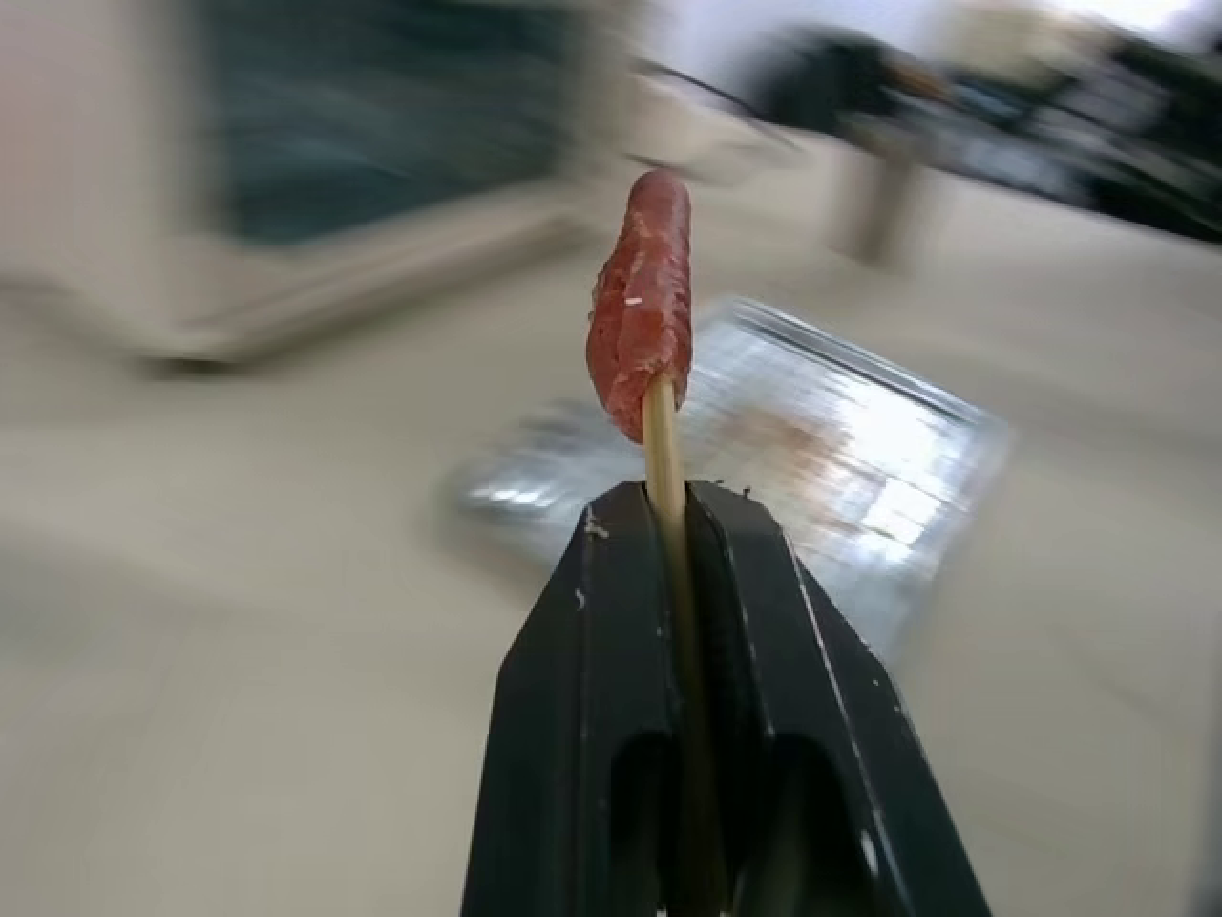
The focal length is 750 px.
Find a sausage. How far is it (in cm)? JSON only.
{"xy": [638, 342], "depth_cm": 11.7}
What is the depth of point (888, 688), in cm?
6.3
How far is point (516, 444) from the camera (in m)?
0.28
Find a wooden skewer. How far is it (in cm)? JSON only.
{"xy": [694, 877], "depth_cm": 6.5}
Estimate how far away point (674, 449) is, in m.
0.10
